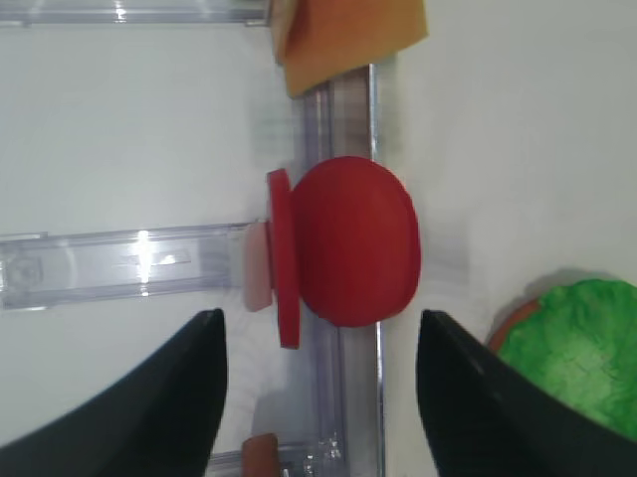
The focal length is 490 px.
the point at x=265, y=237-the point at x=170, y=69 closer to camera: the point at x=265, y=237
depth to the point at x=152, y=36: 9.9 inches
camera depth of the point at x=313, y=147: 10.5 inches
the point at x=197, y=200 camera depth: 10.2 inches
camera depth of the point at x=231, y=415: 10.6 inches
est. distance the point at x=152, y=36 to the point at x=582, y=90: 9.5 inches
Euclidean distance the point at x=170, y=69 to the point at x=231, y=415: 7.4 inches
dist the point at x=197, y=200 to the point at x=265, y=237: 2.3 inches
